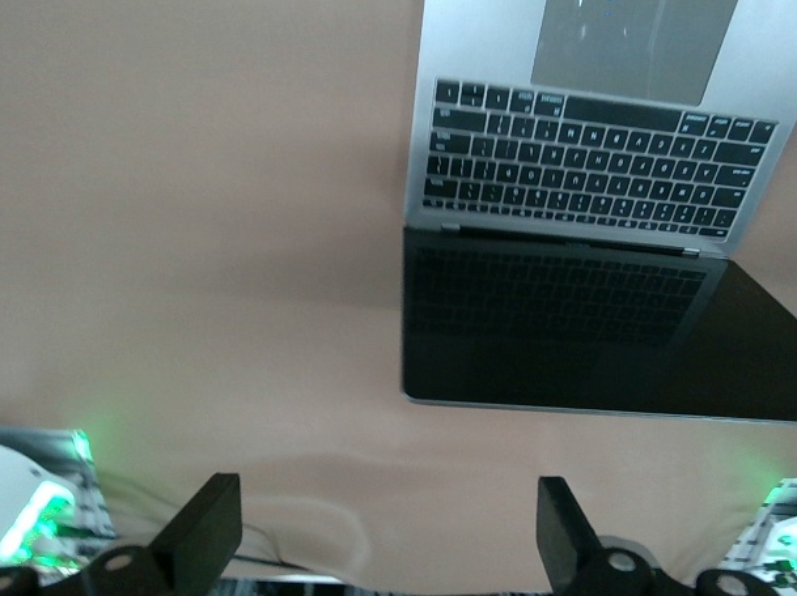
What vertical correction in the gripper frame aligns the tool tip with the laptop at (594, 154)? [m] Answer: Move the gripper 0.153 meters up.
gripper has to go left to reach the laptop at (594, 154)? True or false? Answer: false
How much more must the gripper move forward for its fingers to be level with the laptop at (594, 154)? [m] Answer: 0.256 meters in the pointing direction.
